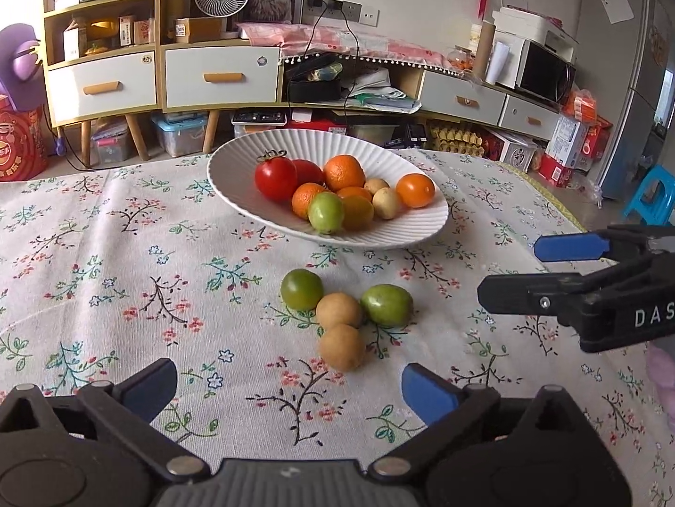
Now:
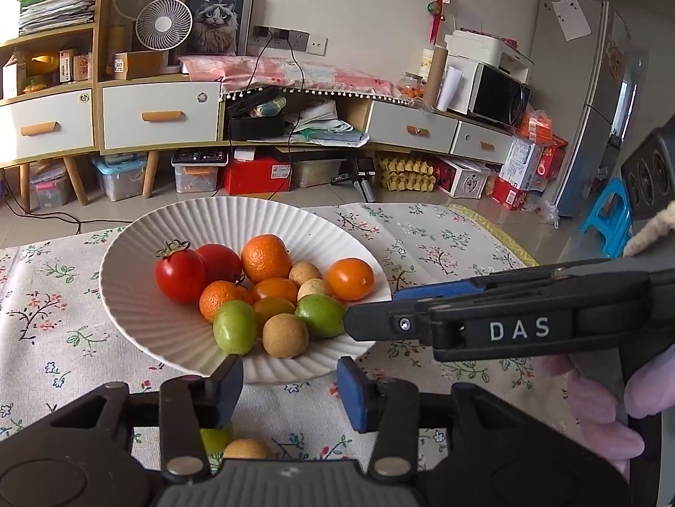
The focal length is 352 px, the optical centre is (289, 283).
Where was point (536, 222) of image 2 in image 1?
[581, 200]
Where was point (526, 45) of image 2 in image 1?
[572, 25]
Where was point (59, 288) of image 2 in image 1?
[156, 195]
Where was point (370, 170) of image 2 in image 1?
[422, 137]
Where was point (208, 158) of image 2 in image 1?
[267, 118]
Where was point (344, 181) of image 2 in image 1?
[397, 145]
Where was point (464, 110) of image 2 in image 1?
[512, 84]
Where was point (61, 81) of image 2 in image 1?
[122, 45]
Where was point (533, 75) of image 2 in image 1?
[578, 55]
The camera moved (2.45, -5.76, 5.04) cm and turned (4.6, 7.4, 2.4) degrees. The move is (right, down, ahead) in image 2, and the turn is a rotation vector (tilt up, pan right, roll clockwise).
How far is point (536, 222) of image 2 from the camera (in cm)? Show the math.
Match in image 1: (581, 200)
Lens distortion: too large to triangulate
Estimated depth ≈ 154.1 cm
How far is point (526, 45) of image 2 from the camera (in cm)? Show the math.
Match in image 1: (572, 25)
Lens distortion: too large to triangulate
Estimated depth ≈ 137.8 cm
